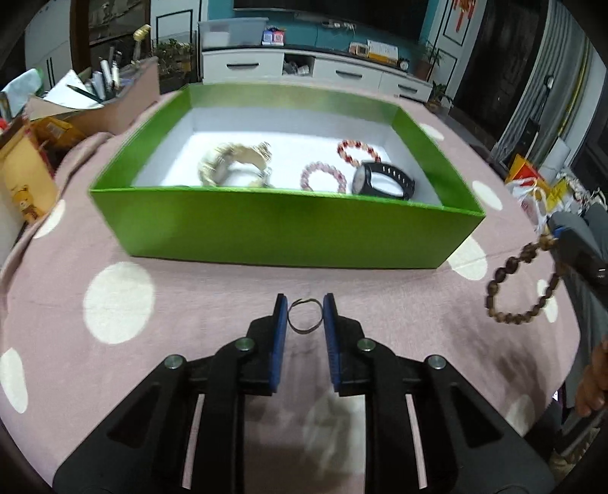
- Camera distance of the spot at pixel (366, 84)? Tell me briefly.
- Around 1.594 m.
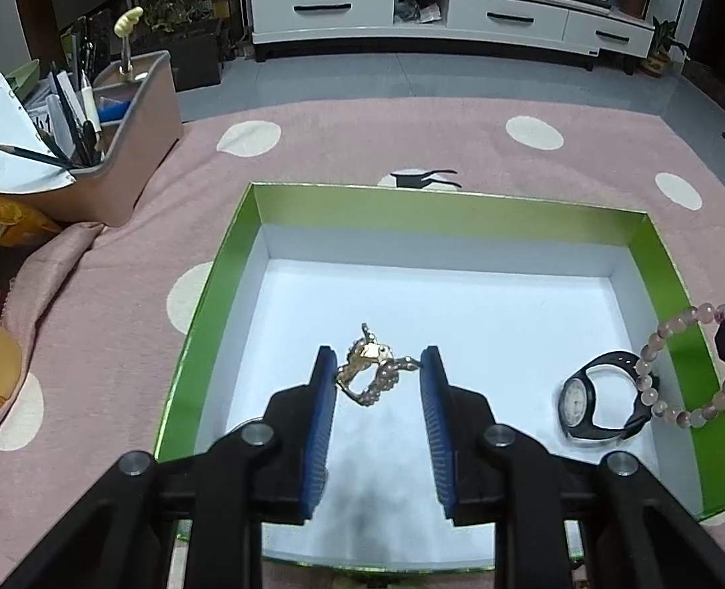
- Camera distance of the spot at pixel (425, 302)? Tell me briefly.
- Around 0.277 m.
